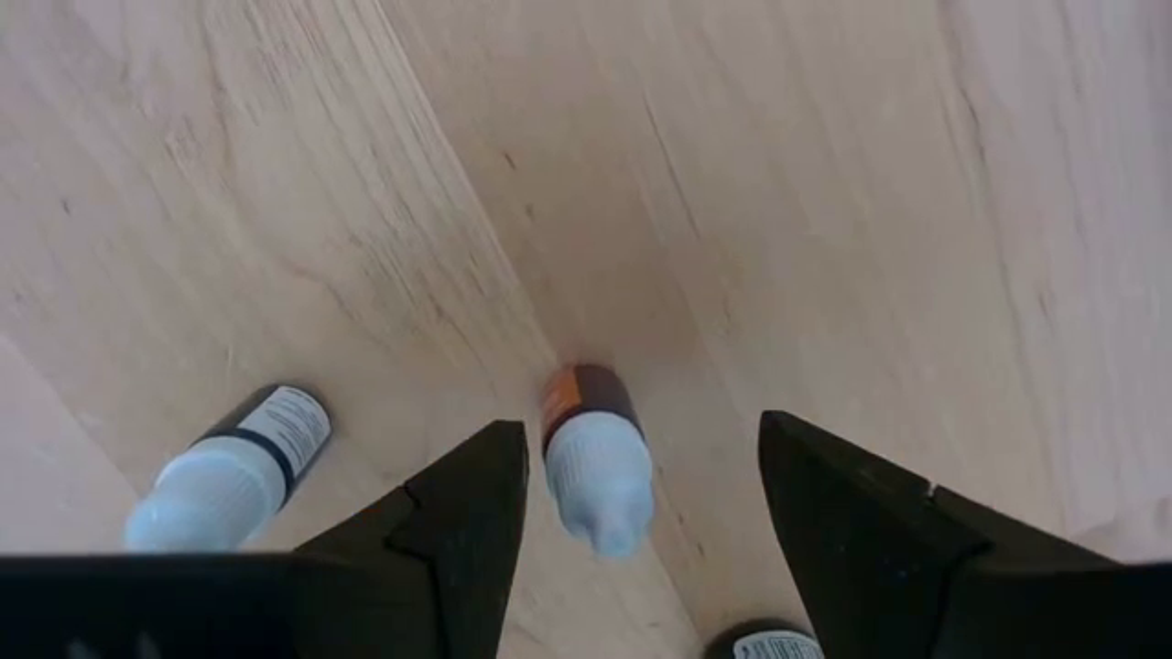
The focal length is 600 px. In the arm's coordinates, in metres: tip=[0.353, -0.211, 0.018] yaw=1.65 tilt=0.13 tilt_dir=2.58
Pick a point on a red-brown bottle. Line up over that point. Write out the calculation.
Red-brown bottle: pixel (594, 456)
Going straight down, the gripper lands at: (643, 425)
Error right in the image ≈ -0.010 m
Error up in the image ≈ -0.003 m
Image right, in the arm's axes = (cos(yaw), sin(yaw)) = (cos(1.65), sin(1.65)) = (-0.079, 0.997)
Image up, in the arm's axes = (-sin(yaw), cos(yaw)) = (-0.997, -0.079)
Move = error right * image right + error up * image up = -0.010 * (-0.079, 0.997) + (-0.003) * (-0.997, -0.079) = (0.004, -0.010) m
New position = tip + move = (0.353, -0.211) + (0.004, -0.010) = (0.357, -0.221) m
Length of the move = sqrt(0.004^2 + (-0.010)^2) = 0.011 m
Already lined up (within 0.02 m)? 0.011 < 0.02, so yes
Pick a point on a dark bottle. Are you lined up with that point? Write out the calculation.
Dark bottle: pixel (231, 478)
Going straight down, the gripper lands at: (643, 425)
Error right in the image ≈ -0.073 m
Error up in the image ≈ -0.005 m
Image right, in the arm's axes = (cos(yaw), sin(yaw)) = (cos(1.65), sin(1.65)) = (-0.079, 0.997)
Image up, in the arm's axes = (-sin(yaw), cos(yaw)) = (-0.997, -0.079)
Move = error right * image right + error up * image up = -0.073 * (-0.079, 0.997) + (-0.005) * (-0.997, -0.079) = (0.011, -0.072) m
New position = tip + move = (0.353, -0.211) + (0.011, -0.072) = (0.364, -0.283) m
Length of the move = sqrt(0.011^2 + (-0.072)^2) = 0.073 m
Lined up (within 0.02 m)? 0.073 >= 0.02, so no
